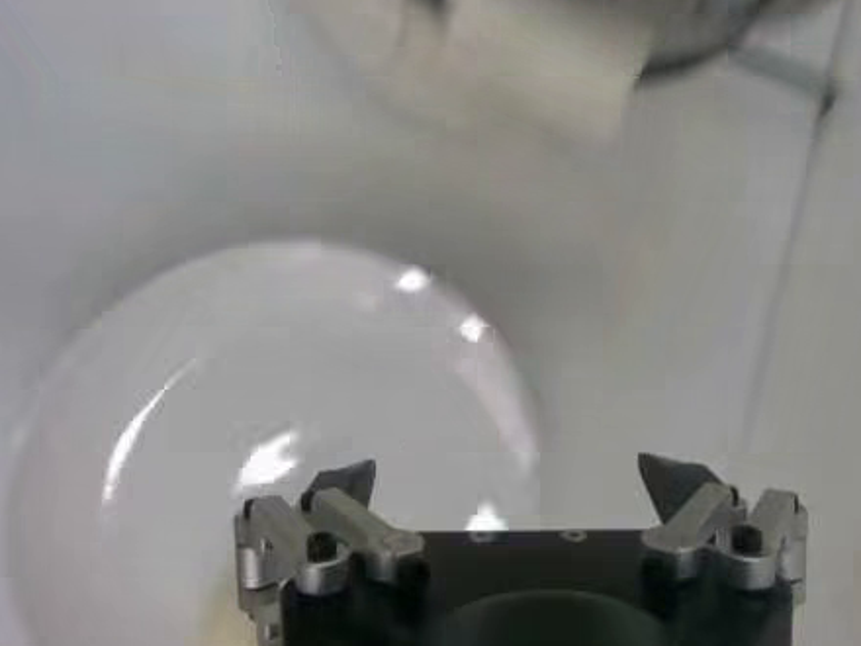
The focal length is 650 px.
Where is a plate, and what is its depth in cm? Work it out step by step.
Position in the image: (292, 363)
Edges: (10, 572), (489, 327)
Size in the image = √((489 − 10)² + (572 − 327)²) = 538 px
Actual size ≈ 30.1 cm
Depth = focal length × actual size / size in the image = 650 × 30.1 / 538 = 36.4 cm
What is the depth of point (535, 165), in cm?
46.2
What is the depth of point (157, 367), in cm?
37.1
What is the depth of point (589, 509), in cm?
49.0
